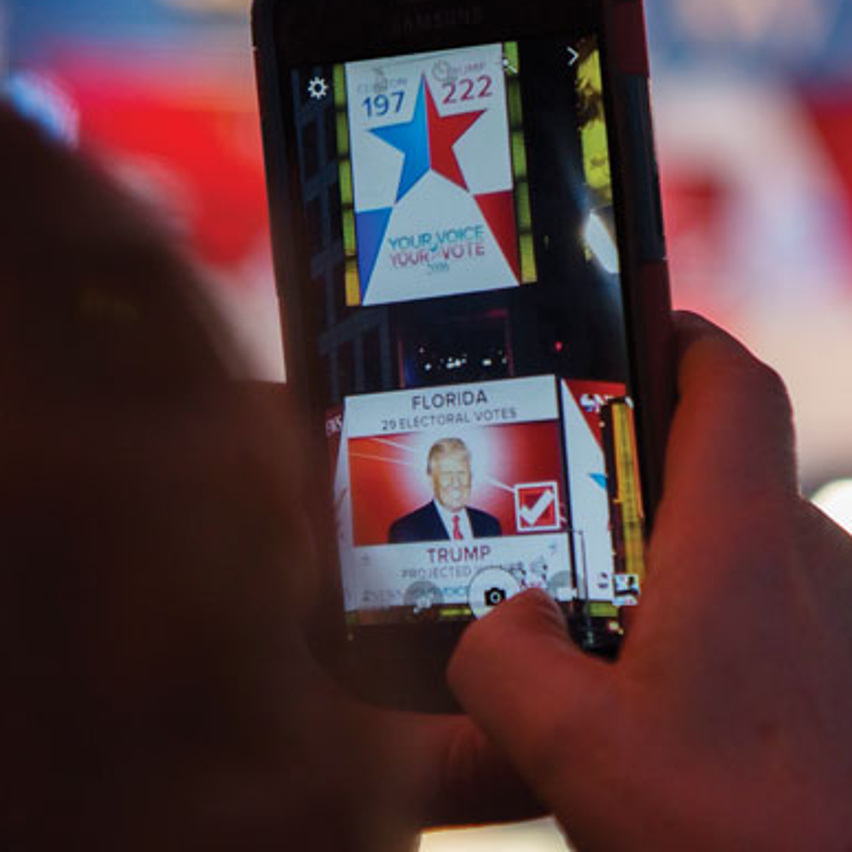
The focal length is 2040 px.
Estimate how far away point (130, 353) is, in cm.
26.4
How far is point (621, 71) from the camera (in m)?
0.40
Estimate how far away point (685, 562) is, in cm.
33.5
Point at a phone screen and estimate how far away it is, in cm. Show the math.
Position in the image: (470, 331)
Opposite edges: (443, 53), (496, 604)
Span in pixels = √((496 − 443)² + (604 − 53)²) = 554 px
True span ≈ 11.2 cm
Depth = focal length × true span / span in pixels = 2040 × 11.2 / 554 = 41.2 cm
